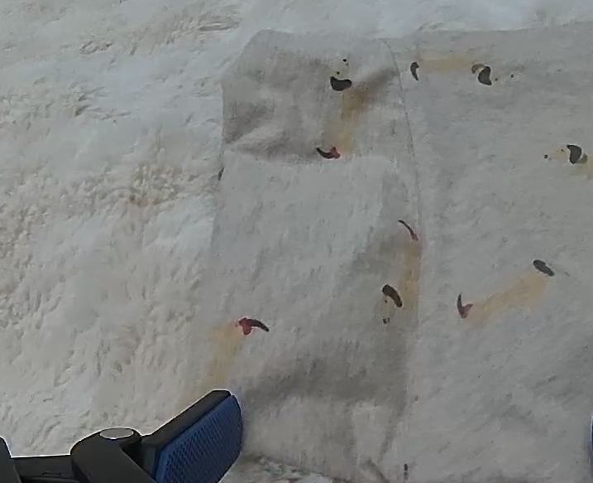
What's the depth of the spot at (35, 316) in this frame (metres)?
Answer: Approximately 0.23m.
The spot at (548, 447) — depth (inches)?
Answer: Approximately 6in.
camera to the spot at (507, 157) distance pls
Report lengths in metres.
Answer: Somewhere near 0.21m.
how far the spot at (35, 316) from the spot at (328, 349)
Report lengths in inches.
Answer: Around 5in, point to point.
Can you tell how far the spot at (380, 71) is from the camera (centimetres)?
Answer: Close to 24cm.
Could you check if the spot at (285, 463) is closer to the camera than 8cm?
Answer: Nope.
